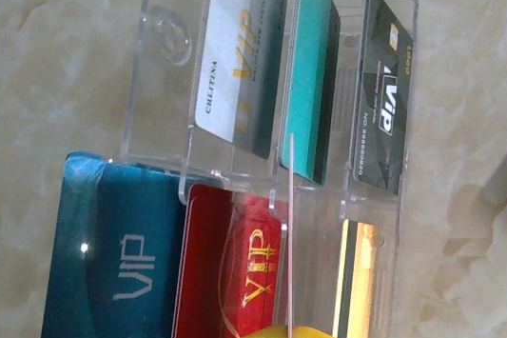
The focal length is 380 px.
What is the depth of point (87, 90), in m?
0.238
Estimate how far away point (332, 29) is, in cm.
17.3
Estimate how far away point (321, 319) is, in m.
0.151
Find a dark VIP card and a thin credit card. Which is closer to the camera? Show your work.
Dark VIP card: at (386, 41), depth ≈ 17.4 cm
Thin credit card: at (315, 41), depth ≈ 15.4 cm
Compare the depths: 15.4 < 17.4
Answer: thin credit card
